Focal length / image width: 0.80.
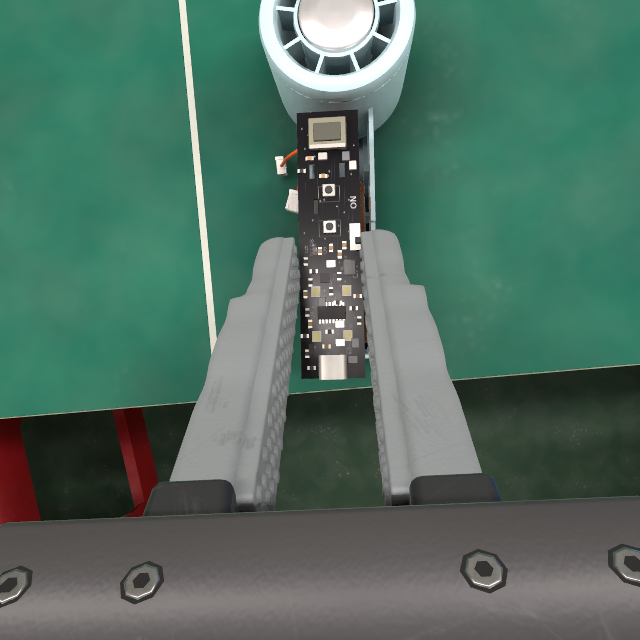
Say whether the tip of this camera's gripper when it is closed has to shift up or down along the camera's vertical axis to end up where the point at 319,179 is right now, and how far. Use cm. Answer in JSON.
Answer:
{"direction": "up", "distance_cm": 2.7}

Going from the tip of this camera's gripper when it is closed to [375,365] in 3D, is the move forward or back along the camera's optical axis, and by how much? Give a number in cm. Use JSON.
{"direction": "back", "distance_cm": 6.0}

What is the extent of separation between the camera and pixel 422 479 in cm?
7.6

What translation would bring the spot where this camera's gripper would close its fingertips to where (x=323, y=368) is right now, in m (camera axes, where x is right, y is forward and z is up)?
(-0.002, -0.004, -0.035)

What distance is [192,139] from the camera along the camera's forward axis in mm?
234

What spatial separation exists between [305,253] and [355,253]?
0.054 feet

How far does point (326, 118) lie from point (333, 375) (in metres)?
0.084

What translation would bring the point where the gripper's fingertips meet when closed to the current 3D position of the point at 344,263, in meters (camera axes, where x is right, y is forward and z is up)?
(0.005, 0.001, -0.002)

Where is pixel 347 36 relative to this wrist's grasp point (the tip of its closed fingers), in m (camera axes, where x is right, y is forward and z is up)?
(0.006, 0.009, 0.076)

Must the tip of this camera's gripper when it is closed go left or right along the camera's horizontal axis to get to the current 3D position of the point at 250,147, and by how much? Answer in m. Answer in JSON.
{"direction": "left", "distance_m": 0.034}

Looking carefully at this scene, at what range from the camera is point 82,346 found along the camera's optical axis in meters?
0.238

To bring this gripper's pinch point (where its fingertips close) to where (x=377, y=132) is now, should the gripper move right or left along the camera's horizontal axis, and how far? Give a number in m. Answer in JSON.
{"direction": "right", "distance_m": 0.022}

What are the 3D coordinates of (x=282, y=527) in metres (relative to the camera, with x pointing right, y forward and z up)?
(-0.004, 0.061, -0.024)

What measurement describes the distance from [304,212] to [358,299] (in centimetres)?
3.4

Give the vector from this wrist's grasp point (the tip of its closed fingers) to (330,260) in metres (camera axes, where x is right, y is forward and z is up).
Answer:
(0.000, 0.001, -0.001)

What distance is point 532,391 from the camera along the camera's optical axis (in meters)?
0.954

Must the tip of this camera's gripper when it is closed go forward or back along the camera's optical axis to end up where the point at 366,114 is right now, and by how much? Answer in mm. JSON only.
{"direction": "forward", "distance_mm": 34}

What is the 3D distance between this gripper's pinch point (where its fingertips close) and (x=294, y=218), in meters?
0.070

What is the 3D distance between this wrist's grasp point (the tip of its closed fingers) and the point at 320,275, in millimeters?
6

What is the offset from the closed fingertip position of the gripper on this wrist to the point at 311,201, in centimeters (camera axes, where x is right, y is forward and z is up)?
(-0.6, 0.5, 1.9)
